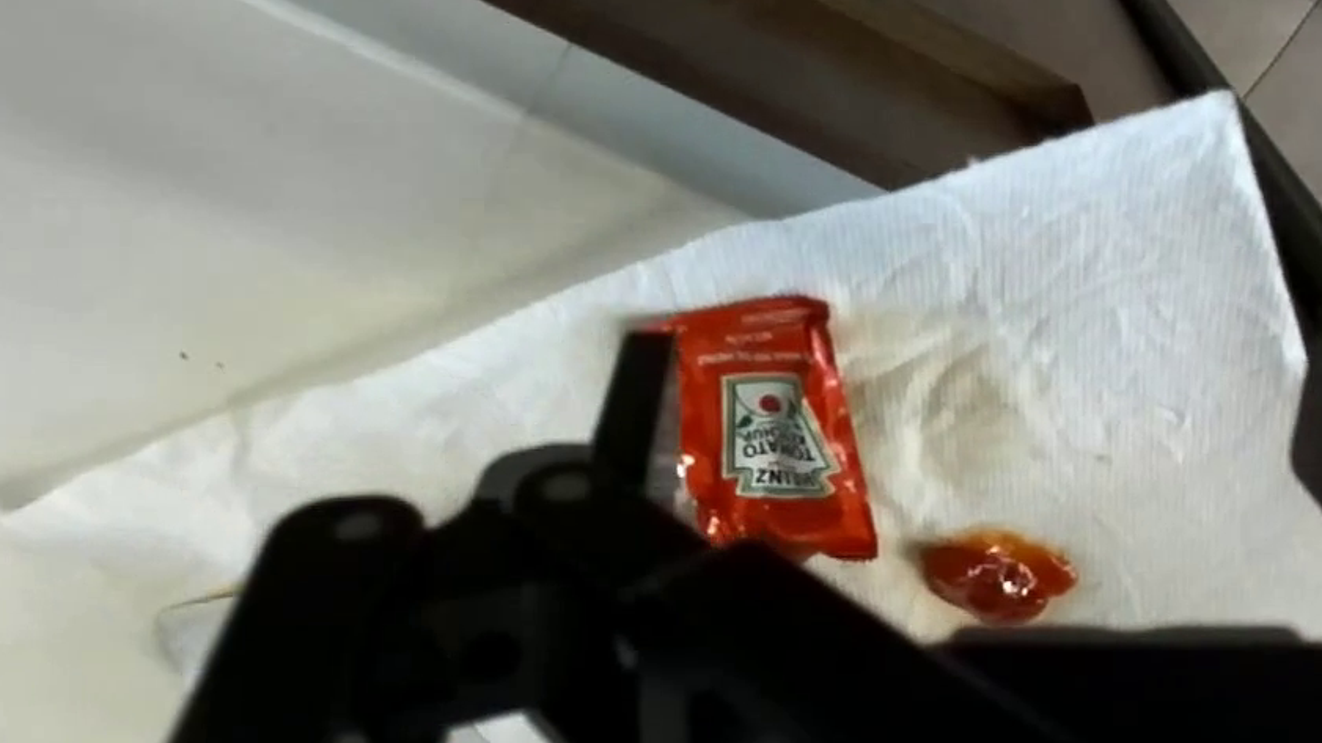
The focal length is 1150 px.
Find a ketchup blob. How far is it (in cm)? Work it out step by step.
Pixel: (997, 575)
Edges: (921, 576), (1075, 576)
Span in the image = 1075 - 921 = 154 px
Actual span ~ 3.5 cm
Distance from the camera = focal length * actual span / span in the image = 1150 * 3.5 / 154 = 26.1 cm
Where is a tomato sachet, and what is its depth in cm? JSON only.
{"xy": [767, 428], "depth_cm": 23.6}
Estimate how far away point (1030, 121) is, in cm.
45.7
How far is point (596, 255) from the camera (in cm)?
23.0
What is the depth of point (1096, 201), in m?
0.214
